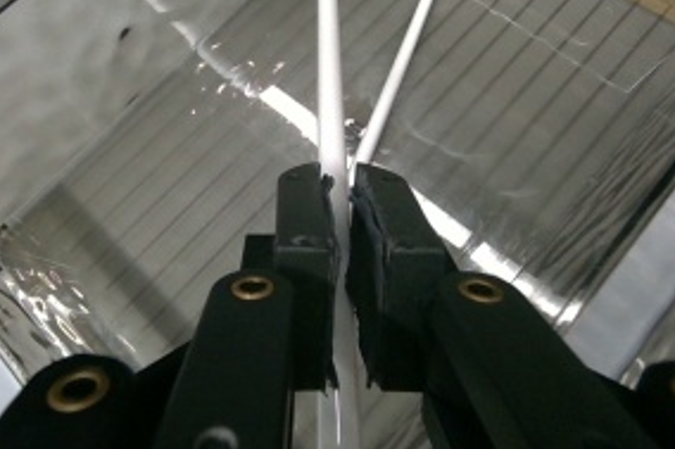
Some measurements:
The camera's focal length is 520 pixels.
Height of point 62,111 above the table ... 2.7 centimetres
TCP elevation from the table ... 7.3 centimetres
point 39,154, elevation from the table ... 1.9 centimetres
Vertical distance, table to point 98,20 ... 4.7 centimetres
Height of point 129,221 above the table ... 0.0 centimetres
